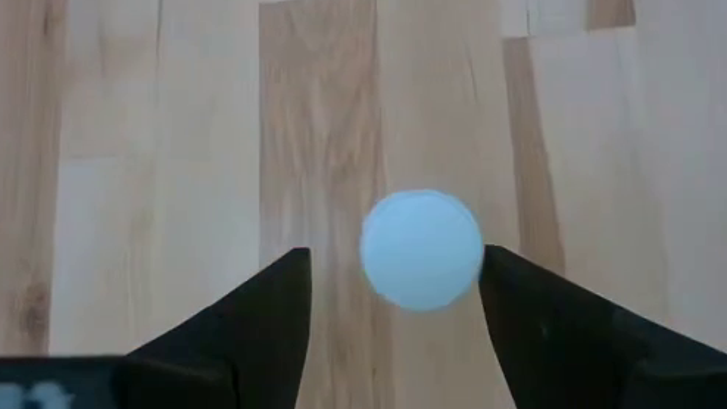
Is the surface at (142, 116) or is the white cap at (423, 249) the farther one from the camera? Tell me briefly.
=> The surface at (142, 116), it's more distant.
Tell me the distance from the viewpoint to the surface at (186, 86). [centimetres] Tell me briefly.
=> 18.0 cm.
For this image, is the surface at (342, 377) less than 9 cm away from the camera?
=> No.
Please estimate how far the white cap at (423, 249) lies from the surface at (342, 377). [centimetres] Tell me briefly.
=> Approximately 7.2 cm.
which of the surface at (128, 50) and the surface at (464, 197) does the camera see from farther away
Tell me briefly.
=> The surface at (128, 50) is more distant.
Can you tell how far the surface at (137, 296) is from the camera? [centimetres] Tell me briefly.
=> 17.4 cm from the camera.
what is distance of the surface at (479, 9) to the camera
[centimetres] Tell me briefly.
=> Roughly 16.3 cm.
